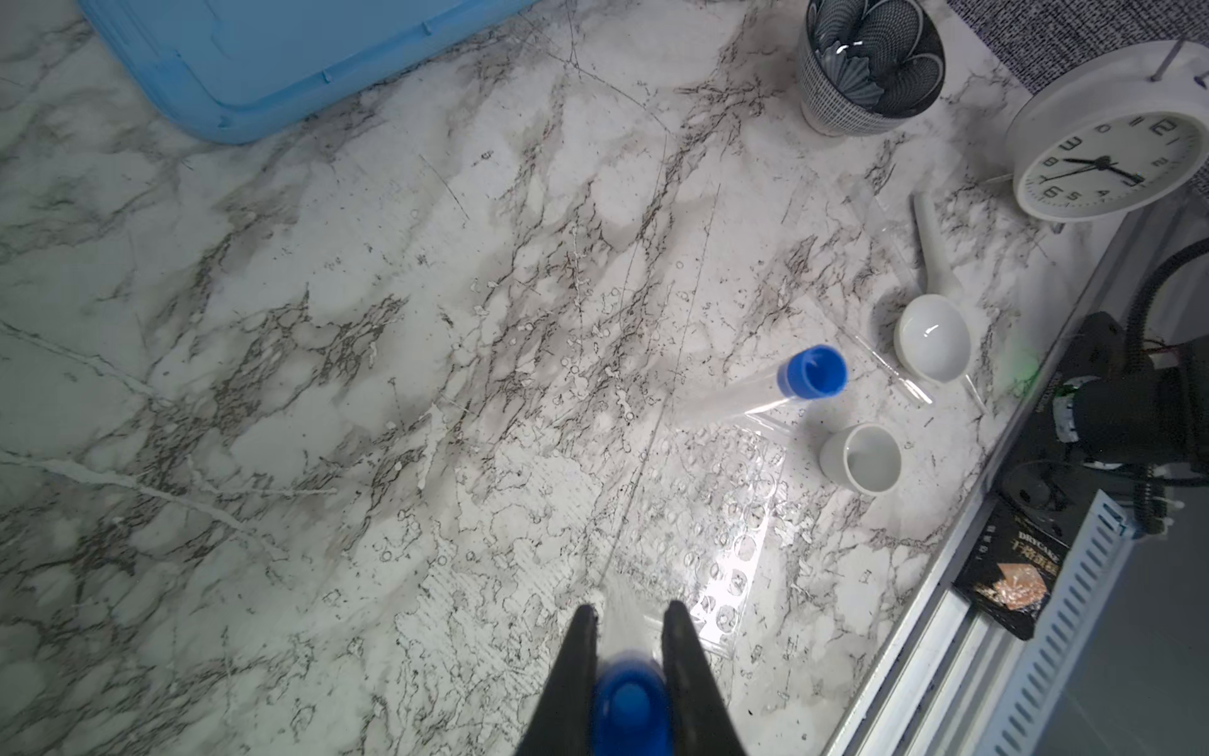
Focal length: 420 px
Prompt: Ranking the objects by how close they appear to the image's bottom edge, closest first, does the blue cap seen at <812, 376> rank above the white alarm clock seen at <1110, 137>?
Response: yes

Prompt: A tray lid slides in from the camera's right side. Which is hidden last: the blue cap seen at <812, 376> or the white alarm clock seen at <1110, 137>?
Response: the blue cap

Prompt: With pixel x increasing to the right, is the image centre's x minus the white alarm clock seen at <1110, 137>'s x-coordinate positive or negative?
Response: negative

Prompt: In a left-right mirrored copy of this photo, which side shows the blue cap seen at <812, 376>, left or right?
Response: left

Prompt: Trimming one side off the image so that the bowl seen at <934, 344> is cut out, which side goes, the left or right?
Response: right

